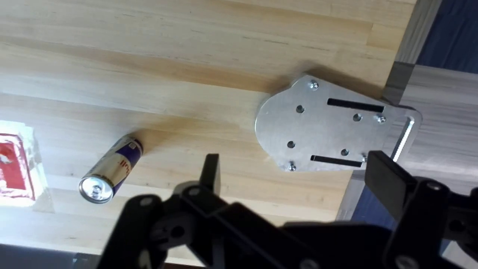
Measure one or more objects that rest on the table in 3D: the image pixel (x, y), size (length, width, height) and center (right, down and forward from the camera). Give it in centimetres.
- red bull can: [104, 180], [5.5, 4.9, 13.4], [-20.9, 5.0, 46.8] cm

